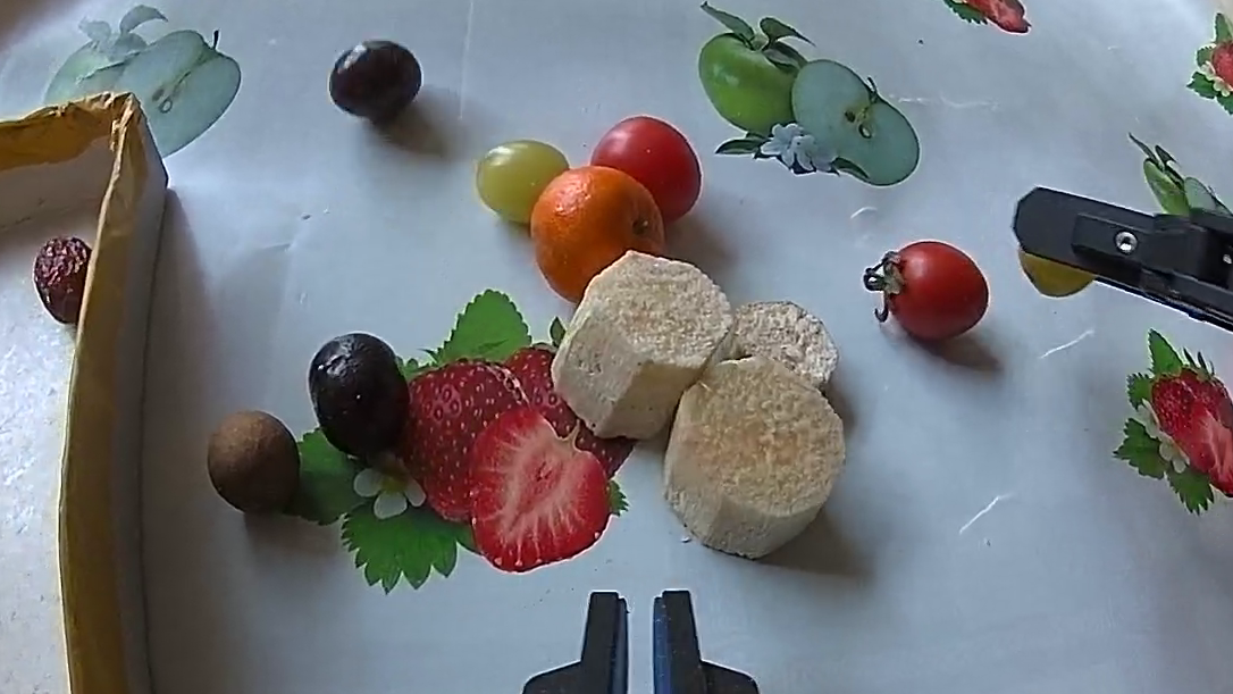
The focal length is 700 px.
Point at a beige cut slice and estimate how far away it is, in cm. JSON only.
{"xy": [754, 460], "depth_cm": 14.9}
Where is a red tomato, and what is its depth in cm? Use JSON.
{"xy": [649, 167], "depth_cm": 18.3}
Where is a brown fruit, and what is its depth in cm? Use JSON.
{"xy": [252, 462], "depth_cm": 13.3}
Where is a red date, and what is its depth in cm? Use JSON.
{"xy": [61, 278], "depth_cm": 13.7}
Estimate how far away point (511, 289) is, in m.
0.185
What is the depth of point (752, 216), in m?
0.212
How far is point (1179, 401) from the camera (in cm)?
21.4
